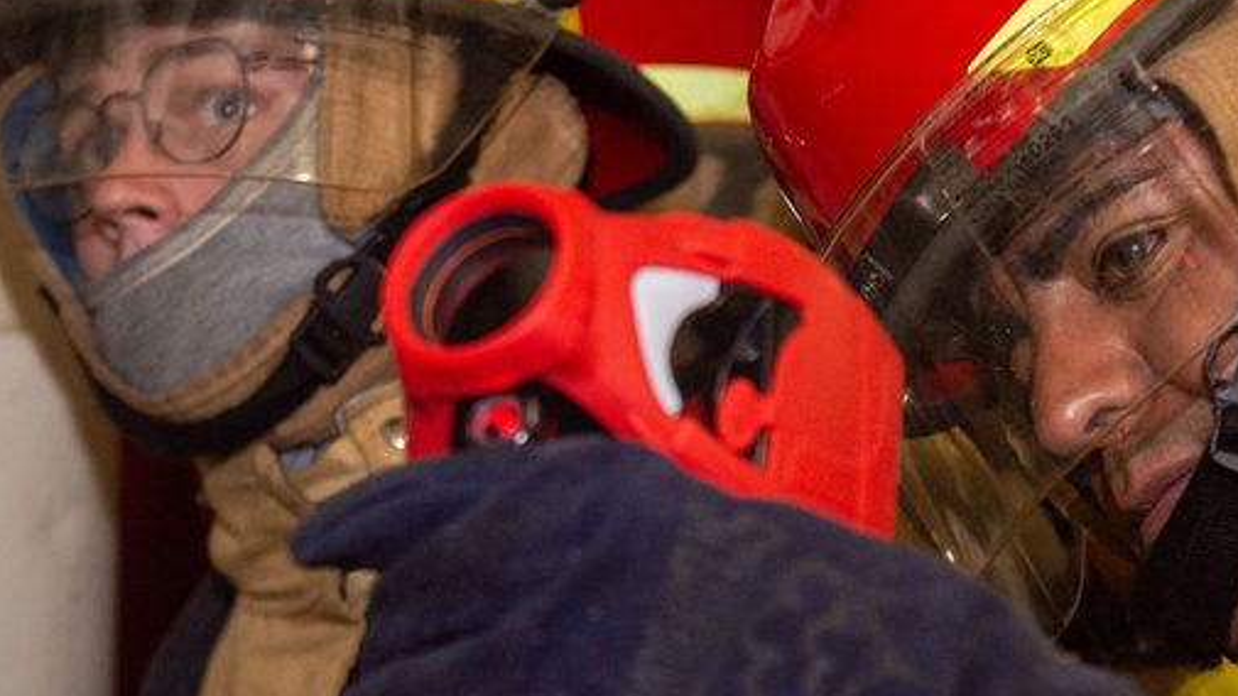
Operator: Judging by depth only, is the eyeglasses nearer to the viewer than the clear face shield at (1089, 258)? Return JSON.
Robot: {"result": false}
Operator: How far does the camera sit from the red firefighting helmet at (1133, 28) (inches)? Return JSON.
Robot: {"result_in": 37.3}
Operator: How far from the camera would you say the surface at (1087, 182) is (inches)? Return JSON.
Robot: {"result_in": 37.9}
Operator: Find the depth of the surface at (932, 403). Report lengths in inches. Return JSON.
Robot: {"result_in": 40.1}
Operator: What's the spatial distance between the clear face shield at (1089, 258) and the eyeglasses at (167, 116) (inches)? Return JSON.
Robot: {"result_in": 16.0}
